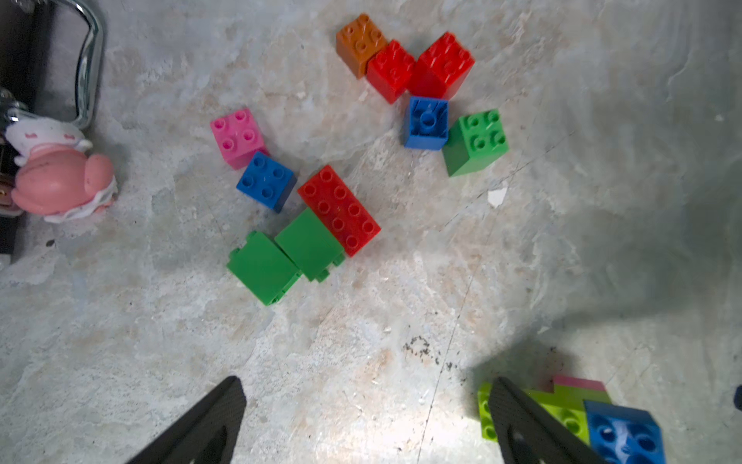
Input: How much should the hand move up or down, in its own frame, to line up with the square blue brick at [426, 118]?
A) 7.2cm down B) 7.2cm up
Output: B)
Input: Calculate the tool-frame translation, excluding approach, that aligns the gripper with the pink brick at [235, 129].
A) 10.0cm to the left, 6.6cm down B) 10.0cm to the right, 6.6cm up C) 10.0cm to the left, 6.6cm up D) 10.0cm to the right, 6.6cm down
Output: C)
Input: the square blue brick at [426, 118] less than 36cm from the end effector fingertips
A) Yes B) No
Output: A)
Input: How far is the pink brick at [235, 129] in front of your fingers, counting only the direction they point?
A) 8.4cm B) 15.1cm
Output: B)
